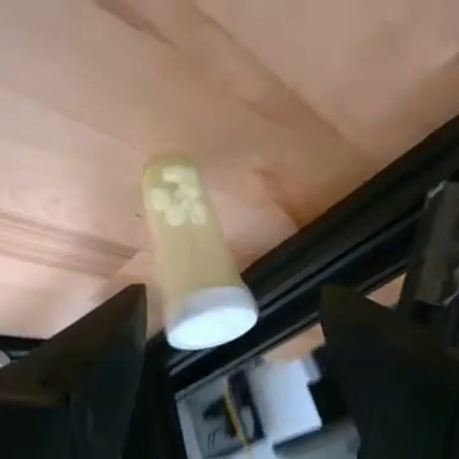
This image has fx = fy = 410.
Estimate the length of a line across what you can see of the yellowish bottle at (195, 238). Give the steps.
Physical span ≈ 6.5 cm
Opposite edges: (179, 156), (216, 344)
Span in the image = sqrt((216 - 179)^2 + (344 - 156)^2) = 192 px
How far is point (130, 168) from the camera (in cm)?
14.5
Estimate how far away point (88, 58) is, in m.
0.11
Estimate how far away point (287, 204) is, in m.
0.18
